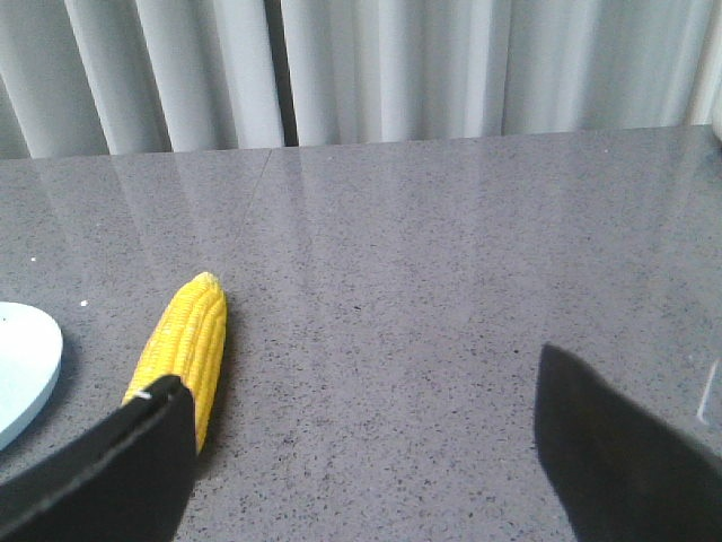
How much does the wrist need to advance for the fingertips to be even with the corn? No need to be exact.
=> 21 cm
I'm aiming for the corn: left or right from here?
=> left
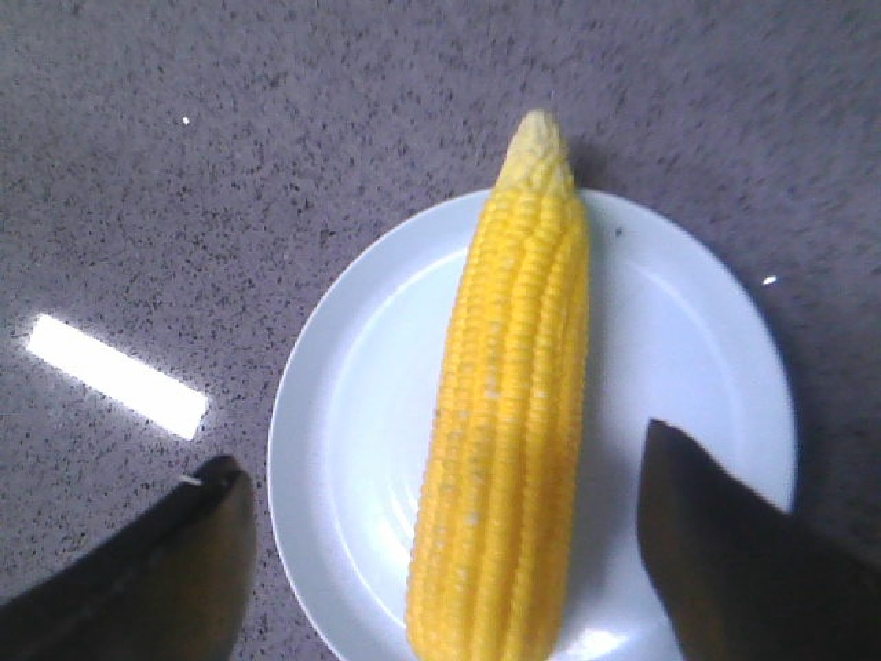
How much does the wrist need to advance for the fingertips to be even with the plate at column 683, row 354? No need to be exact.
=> 11 cm
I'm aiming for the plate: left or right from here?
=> right
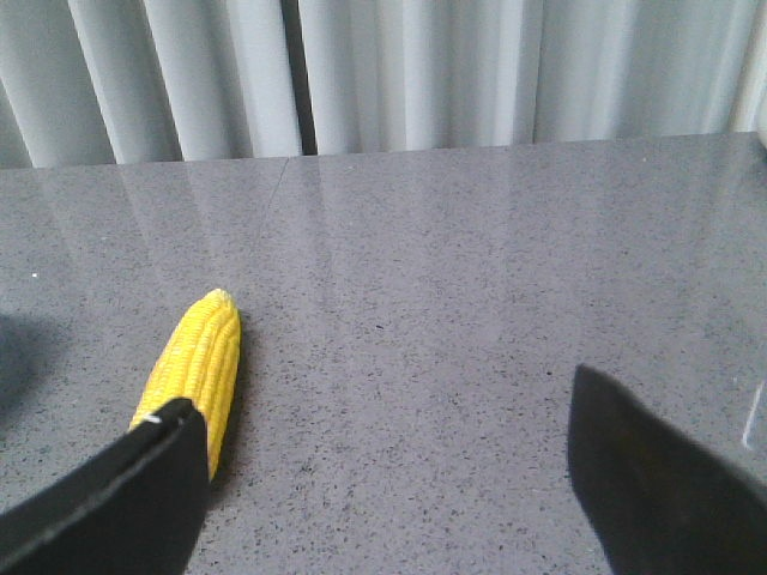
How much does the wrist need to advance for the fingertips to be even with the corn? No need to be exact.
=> 21 cm
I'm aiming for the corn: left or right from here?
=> left
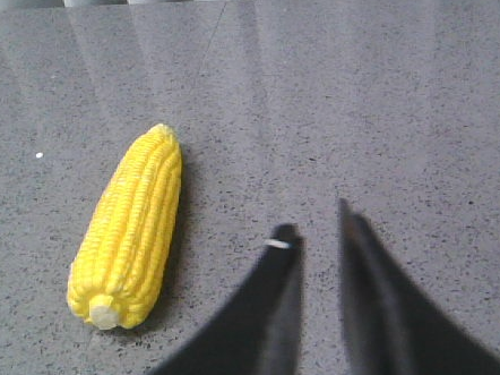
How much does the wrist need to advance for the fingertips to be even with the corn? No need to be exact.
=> 16 cm
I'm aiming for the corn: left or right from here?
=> left
